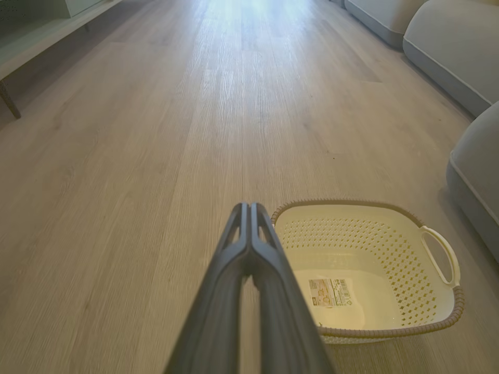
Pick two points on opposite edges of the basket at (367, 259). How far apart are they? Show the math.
Real span ≈ 24.1 cm
Edges: (358, 201), (381, 339)
Apparent span = √((381 − 358)² + (339 − 201)²) = 140 px
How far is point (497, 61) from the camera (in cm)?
96.7
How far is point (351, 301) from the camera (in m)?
0.512
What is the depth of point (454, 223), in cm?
69.0
